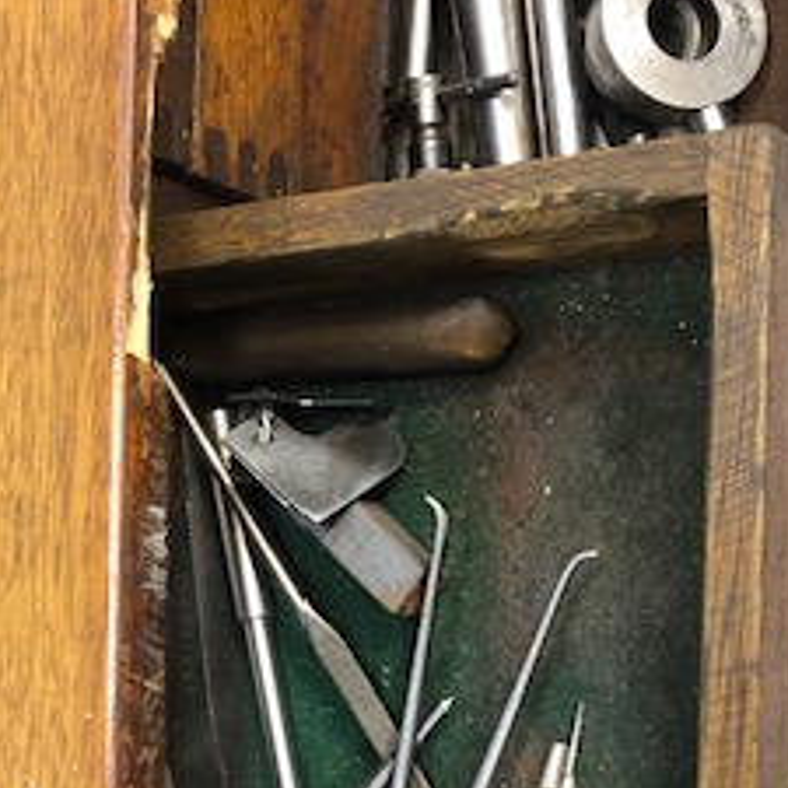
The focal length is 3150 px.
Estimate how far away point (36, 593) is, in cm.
46.5
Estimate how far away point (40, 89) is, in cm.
46.5
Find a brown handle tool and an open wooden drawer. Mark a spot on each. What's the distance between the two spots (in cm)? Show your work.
Brown handle tool: at (341, 341), depth ~ 49.8 cm
Open wooden drawer: at (667, 705), depth ~ 48.7 cm
Offset in the image plane ~ 7.7 cm
Depth offset = 49.8 - 48.7 = 1.1 cm
Straight-line distance = sqrt(offset in the image plane**2 + depth offset**2) = sqrt(7.7**2 + 1.1**2) = 7.8 cm
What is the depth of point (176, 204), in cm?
48.6
